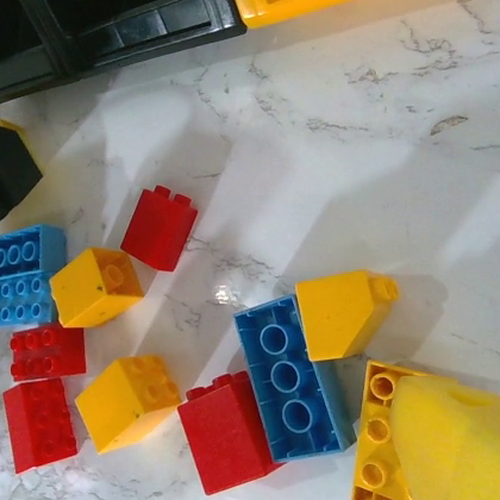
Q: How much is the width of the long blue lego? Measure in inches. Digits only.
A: 1.4
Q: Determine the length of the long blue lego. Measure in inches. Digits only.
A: 2.5
